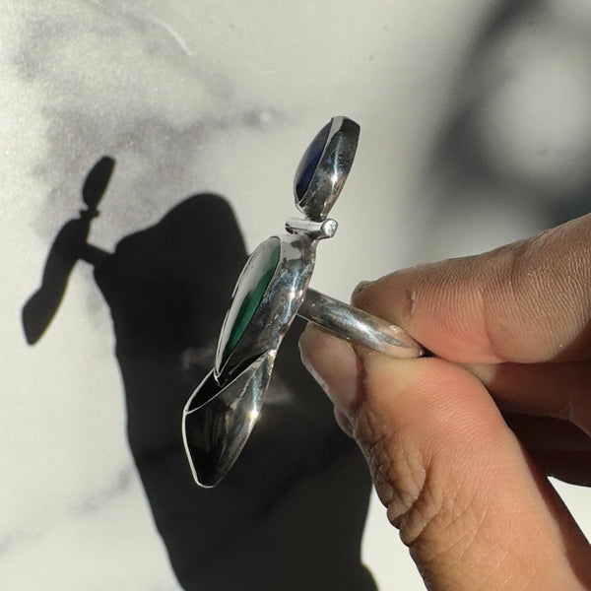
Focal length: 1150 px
camera-to-point at [542, 21] distance (centimetres): 21.5
lens-to-green malachite stone seen at [249, 294] distance (centimetres): 15.8
the blue lapis lazuli stone seen at [310, 163] distance from the green malachite stone seen at [249, 294] (centimetres): 2.2
camera-to-blue lapis lazuli stone seen at [310, 163] distance (centimetres): 16.6
